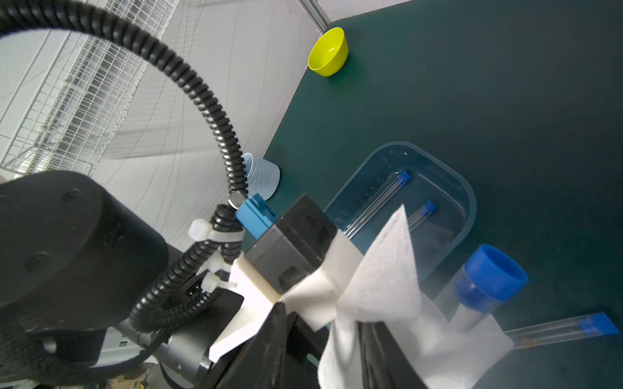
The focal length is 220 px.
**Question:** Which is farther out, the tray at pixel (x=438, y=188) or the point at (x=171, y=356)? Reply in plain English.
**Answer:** The tray at pixel (x=438, y=188) is deeper.

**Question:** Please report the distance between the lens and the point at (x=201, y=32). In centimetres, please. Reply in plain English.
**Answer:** It's about 51 cm away.

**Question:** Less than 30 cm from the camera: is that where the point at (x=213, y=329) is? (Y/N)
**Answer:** Y

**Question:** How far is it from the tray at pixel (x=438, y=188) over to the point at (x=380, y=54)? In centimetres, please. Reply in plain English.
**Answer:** Straight line: 34 cm.

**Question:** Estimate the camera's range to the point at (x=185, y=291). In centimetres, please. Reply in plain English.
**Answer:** It's roughly 13 cm from the lens.

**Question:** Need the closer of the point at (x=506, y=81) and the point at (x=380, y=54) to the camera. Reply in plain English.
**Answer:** It's the point at (x=506, y=81).

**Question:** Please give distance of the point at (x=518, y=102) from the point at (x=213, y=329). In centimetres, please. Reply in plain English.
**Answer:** It's about 42 cm.

